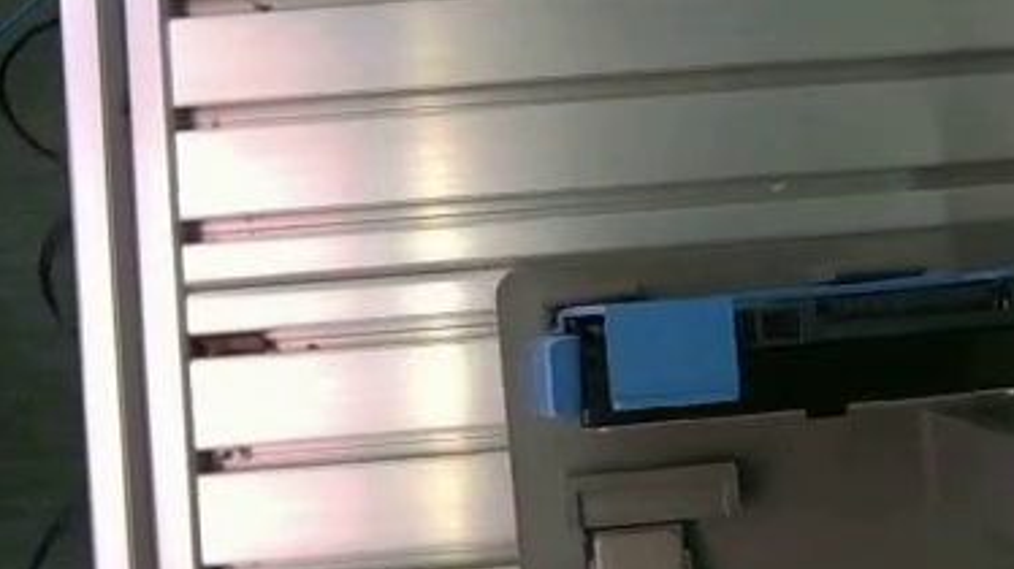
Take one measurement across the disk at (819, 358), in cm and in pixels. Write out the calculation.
Physical size ≈ 2.7 cm
Edge pixels: (813, 286), (824, 416)
Apparent size = √((824 - 813)² + (416 - 286)²) = 130 px
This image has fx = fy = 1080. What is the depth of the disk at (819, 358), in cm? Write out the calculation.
Depth = focal length · physical size / apparent size = 1080 · 2.7 / 130 = 22.4 cm
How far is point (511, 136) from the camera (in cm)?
37.9
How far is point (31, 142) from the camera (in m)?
1.207
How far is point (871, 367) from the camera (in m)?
0.222
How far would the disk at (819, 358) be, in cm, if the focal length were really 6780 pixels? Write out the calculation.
Depth = focal length · physical size / apparent size = 6780 · 2.7 / 130 = 140.8 cm
